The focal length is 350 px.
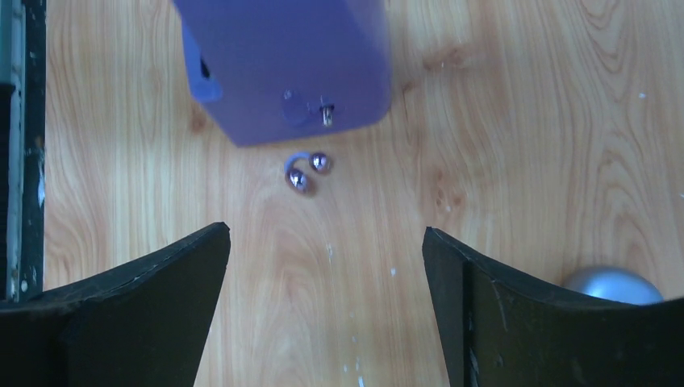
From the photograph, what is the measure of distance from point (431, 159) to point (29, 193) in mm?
290

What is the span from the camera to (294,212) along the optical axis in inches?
8.72

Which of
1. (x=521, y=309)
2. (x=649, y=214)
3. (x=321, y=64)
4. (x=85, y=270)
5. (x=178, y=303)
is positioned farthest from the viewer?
(x=85, y=270)

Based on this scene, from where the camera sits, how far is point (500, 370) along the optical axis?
76 mm

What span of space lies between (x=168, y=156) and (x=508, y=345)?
22.8cm

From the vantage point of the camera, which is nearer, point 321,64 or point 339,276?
point 321,64

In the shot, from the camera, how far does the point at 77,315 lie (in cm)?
6.2

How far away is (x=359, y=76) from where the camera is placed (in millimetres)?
166

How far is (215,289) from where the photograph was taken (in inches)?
5.19

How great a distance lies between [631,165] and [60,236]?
0.371m

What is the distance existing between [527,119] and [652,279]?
0.376ft

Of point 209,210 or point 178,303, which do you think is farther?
point 209,210

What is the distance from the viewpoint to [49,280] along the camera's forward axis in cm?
23.4

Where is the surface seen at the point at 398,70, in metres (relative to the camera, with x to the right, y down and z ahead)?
(0.039, -0.078, 0.224)

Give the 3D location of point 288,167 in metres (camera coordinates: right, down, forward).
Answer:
(-0.032, -0.015, 0.222)

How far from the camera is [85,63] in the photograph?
24.8 cm

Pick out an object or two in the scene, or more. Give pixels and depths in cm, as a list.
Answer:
- purple box-shaped case (291, 65): 14.7 cm
- purple earbud (298, 179): 20.8 cm

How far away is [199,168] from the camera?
231 millimetres
